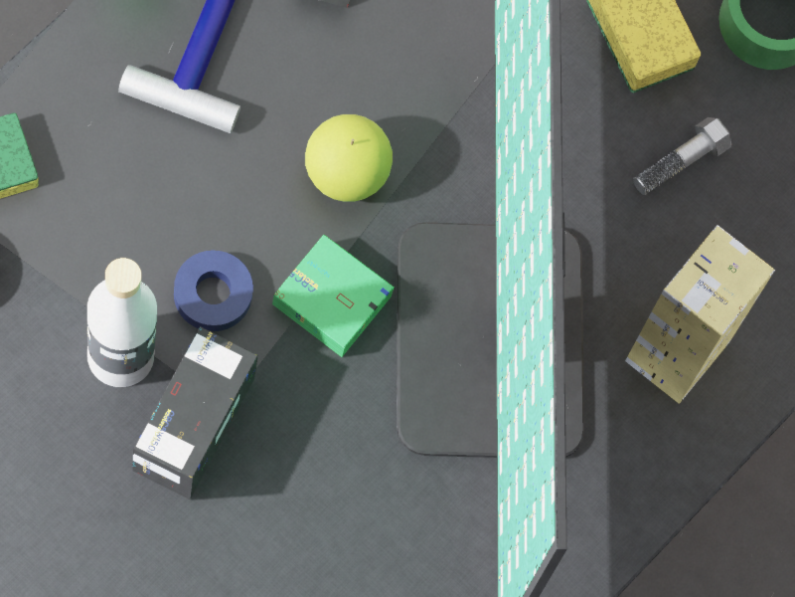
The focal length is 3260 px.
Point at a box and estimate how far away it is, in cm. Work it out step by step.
Position in the image: (332, 296)
Endpoints: (296, 268), (368, 322)
Size in pixels = √((368 − 296)² + (322 − 268)²) = 90 px
Physical size ≈ 8.2 cm
Depth = focal length × physical size / size in pixels = 3260 × 8.2 / 90 = 297.0 cm
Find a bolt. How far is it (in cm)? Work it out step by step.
Position in the image: (686, 154)
Endpoints: (636, 187), (724, 128)
Size in pixels = √((724 − 636)² + (187 − 128)²) = 106 px
Physical size ≈ 10.0 cm
Depth = focal length × physical size / size in pixels = 3260 × 10.0 / 106 = 307.5 cm
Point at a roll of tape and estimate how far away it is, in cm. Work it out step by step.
Position in the image: (219, 270)
Endpoints: (213, 251), (213, 330)
Size in pixels = 330 − 251 = 79 px
Physical size ≈ 7.4 cm
Depth = focal length × physical size / size in pixels = 3260 × 7.4 / 79 = 305.4 cm
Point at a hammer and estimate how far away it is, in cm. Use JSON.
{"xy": [189, 76], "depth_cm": 300.1}
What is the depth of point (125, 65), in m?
3.026
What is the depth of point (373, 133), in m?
2.954
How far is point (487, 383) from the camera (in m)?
2.952
